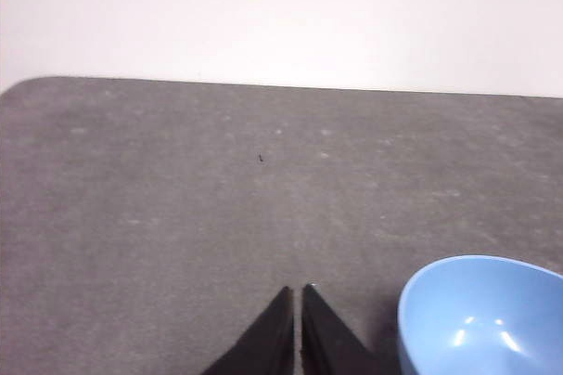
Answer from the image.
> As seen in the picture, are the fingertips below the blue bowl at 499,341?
No
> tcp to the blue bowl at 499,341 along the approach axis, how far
11.6 cm
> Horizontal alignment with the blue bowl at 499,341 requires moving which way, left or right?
Right
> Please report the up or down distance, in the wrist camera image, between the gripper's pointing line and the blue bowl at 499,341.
Down: 11.0 cm
